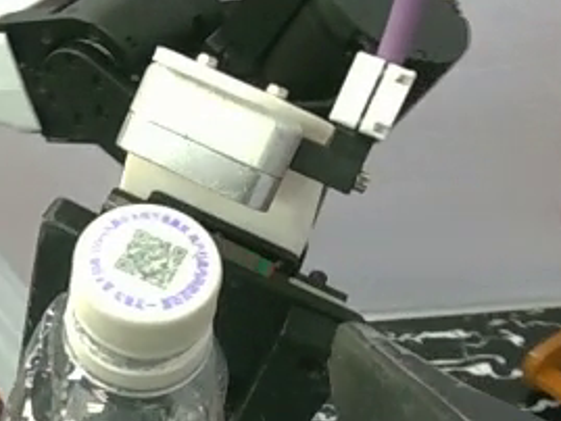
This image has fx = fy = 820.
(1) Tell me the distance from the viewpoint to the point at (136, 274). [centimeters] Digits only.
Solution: 15.3
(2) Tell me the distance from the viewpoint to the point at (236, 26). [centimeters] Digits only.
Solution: 30.1
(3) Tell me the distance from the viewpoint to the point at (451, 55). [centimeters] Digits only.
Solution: 28.3
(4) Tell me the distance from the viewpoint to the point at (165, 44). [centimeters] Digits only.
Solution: 31.5
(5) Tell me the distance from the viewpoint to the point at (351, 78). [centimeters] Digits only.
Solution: 21.0
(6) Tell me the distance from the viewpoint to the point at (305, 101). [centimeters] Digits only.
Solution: 29.4
